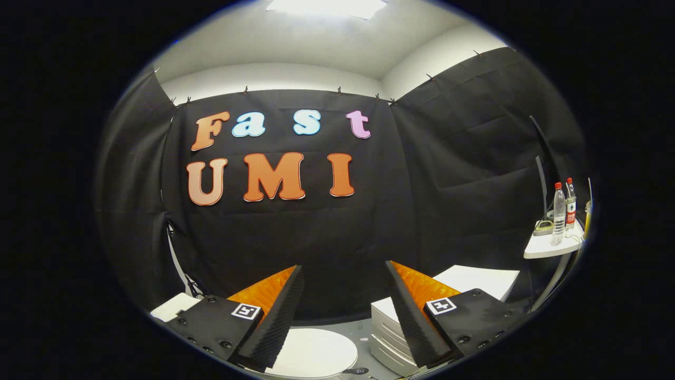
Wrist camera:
The depth at the surface at 202,135 is 91.9 cm.
The camera is separated from the surface at 353,197 by 121.7 cm.
The z-distance from the camera to the surface at 313,255 is 107.8 cm.
The depth at the surface at 268,143 is 108.6 cm.
In the real scene, the surface at 336,186 and the surface at 353,197 are separated by 14.7 cm, point to point.
From the viewpoint of this photo, the surface at 251,284 is 95.4 cm away.
From the lens, the surface at 336,186 is about 118.5 cm away.
